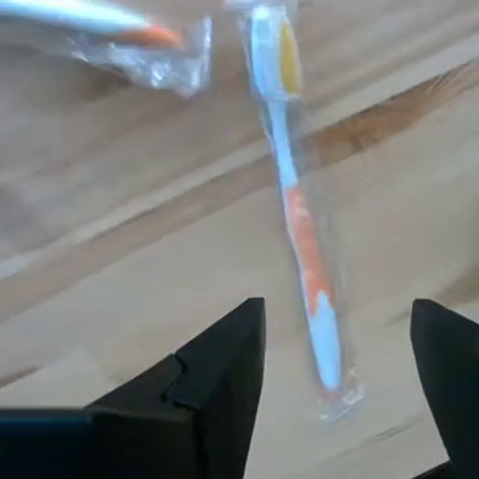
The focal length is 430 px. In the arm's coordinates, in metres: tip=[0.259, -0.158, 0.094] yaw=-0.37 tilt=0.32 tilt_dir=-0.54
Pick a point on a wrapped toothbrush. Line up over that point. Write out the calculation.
Wrapped toothbrush: at (298, 226)
Where the gripper would land: (262, 215)
Error right in the image ≈ 0.015 m
Error up in the image ≈ -0.006 m
Image right, in the arm's axes = (cos(yaw), sin(yaw)) = (cos(-0.37), sin(-0.37)) = (0.932, -0.362)
Image up, in the arm's axes = (-sin(yaw), cos(yaw)) = (0.362, 0.932)
Move = error right × image right + error up × image up = 0.015 × (0.932, -0.362) + (-0.006) × (0.362, 0.932) = (0.012, -0.011) m
New position = tip + move = (0.259, -0.158) + (0.012, -0.011) = (0.271, -0.169) m
Length of the move = √(0.012² + (-0.011)²) = 0.016 m
Already lined up (within 0.02 m)? 0.016 < 0.02, so yes
